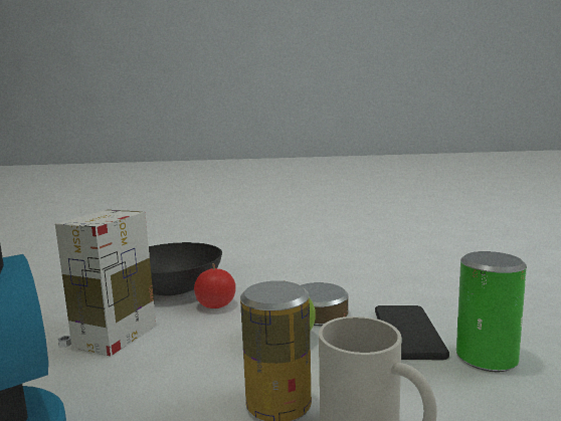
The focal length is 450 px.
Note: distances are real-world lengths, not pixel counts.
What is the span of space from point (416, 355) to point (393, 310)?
120mm

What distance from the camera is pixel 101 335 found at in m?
0.551

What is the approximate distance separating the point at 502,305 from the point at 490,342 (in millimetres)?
44

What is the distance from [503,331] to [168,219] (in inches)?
41.27

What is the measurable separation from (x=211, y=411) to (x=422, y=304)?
375mm

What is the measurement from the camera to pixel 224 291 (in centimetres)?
66.5

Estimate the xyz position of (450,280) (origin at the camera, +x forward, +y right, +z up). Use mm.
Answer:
(775, 294, -122)

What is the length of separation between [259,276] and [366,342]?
0.420 meters

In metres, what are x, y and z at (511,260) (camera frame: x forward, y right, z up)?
(0.494, 0.253, -0.055)

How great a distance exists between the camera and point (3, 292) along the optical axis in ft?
1.099

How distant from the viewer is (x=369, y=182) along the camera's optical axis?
1985mm

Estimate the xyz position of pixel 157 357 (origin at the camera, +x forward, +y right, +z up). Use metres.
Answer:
(0.549, -0.153, -0.182)

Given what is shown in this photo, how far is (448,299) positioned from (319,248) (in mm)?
349

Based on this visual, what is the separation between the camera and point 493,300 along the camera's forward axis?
47.9 cm

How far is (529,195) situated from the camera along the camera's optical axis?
154.4cm

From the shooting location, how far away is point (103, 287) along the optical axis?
0.535 metres

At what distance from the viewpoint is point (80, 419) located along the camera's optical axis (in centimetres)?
43.5

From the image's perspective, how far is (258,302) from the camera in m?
0.400
